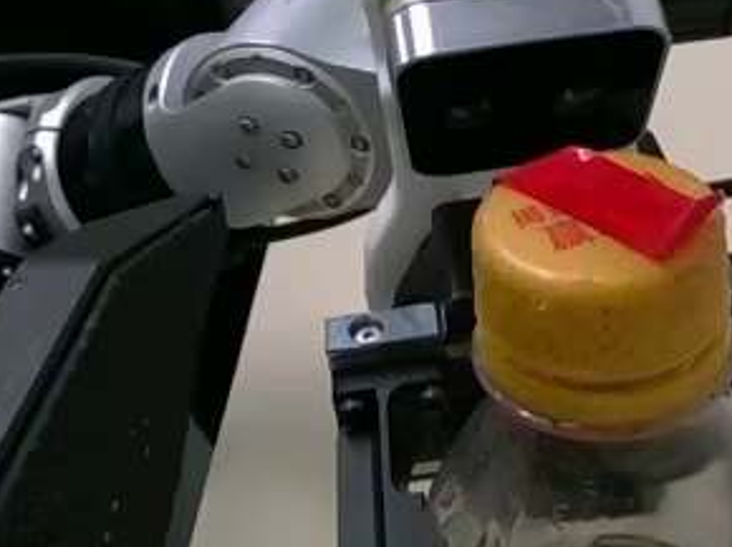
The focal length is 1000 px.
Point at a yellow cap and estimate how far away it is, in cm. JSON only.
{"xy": [599, 336], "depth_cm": 9.3}
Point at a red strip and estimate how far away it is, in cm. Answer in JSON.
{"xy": [619, 202], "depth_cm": 9.9}
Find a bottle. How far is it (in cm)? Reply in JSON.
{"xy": [619, 444], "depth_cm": 10.1}
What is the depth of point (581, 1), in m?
0.140
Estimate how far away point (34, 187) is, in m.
0.305
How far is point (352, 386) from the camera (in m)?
0.161
